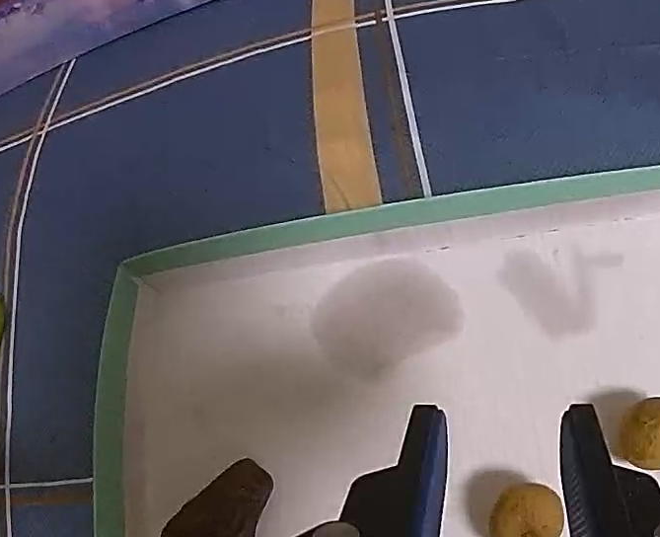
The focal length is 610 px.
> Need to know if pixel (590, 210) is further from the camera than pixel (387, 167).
no
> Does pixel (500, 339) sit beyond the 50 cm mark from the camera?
no
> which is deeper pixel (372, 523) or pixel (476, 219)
pixel (476, 219)
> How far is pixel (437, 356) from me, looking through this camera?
22.6 cm
